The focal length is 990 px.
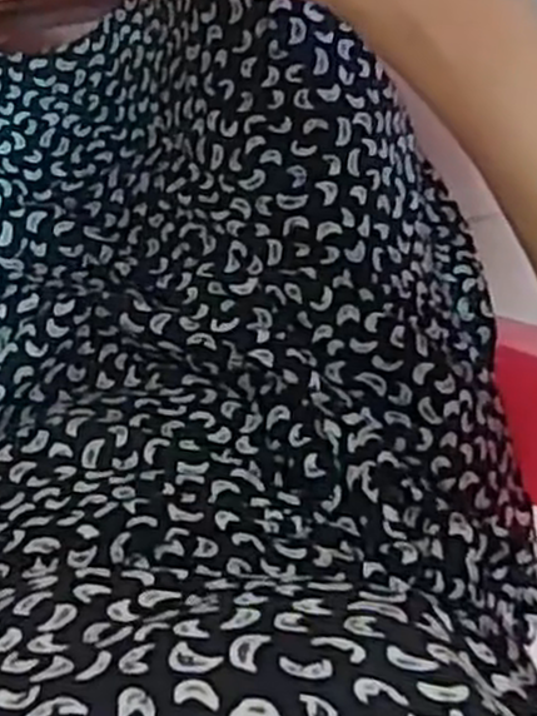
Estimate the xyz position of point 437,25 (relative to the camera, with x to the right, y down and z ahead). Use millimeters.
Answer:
(52, -102, 299)

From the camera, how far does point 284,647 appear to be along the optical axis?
24.8cm

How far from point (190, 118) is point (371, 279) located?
123 millimetres

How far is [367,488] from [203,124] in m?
0.197

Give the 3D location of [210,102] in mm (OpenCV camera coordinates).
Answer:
(-28, -127, 477)

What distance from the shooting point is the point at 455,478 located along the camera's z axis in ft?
1.585

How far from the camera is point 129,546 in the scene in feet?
1.153

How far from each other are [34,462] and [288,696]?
0.213 metres

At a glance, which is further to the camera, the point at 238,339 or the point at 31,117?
the point at 31,117

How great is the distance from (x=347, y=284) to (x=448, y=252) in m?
0.154

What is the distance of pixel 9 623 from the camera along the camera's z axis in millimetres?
268

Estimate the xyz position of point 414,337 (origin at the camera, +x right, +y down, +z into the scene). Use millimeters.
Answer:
(66, -11, 465)

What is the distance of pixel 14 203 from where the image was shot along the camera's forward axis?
21.15 inches

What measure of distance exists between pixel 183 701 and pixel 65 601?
60mm

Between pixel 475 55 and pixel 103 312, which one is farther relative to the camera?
pixel 103 312

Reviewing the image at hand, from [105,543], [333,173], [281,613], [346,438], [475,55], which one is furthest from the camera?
[333,173]

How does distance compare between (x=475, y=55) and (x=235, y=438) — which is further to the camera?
(x=235, y=438)

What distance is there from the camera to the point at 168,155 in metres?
0.515

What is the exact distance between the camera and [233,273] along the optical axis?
1.559ft

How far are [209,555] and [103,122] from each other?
0.978 ft

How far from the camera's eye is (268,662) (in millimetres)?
243

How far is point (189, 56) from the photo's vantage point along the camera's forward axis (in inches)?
19.23

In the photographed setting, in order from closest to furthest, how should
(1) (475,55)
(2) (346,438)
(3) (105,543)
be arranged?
(1) (475,55) → (3) (105,543) → (2) (346,438)
